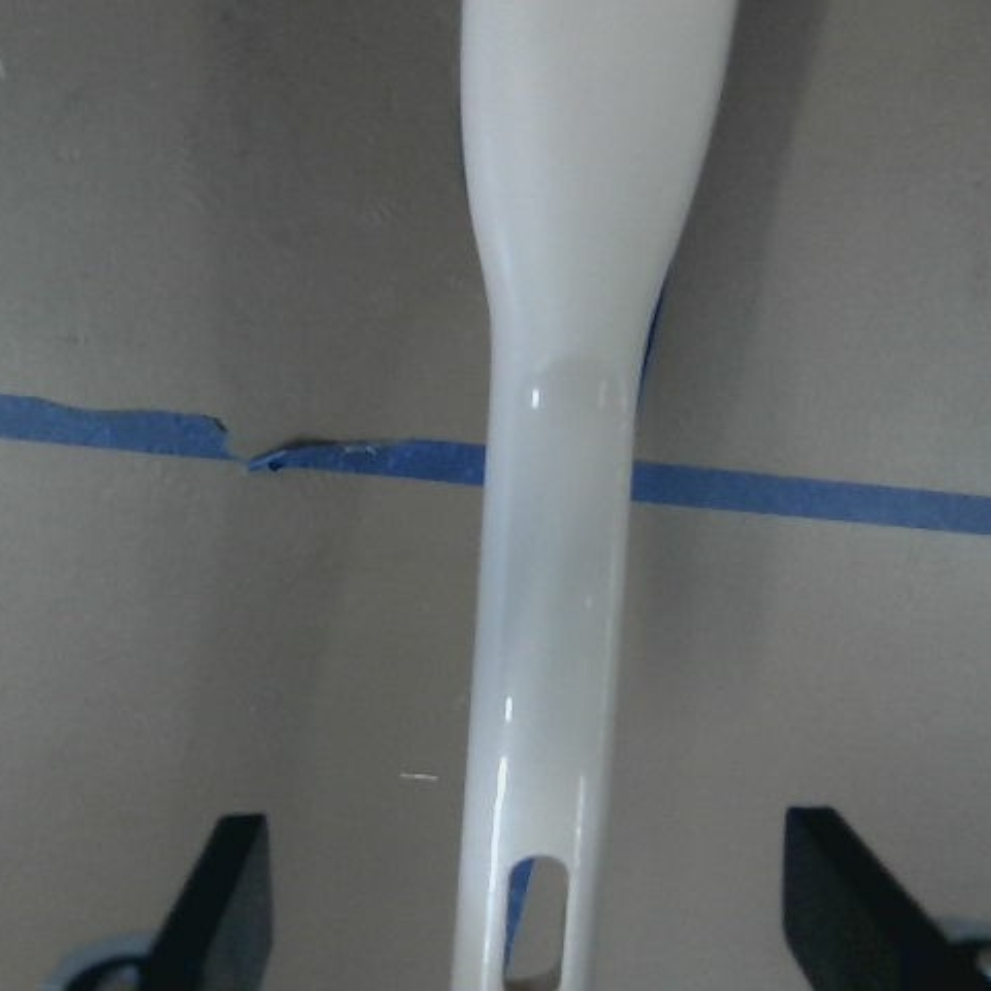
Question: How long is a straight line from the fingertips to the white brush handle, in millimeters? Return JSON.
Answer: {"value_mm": 119}

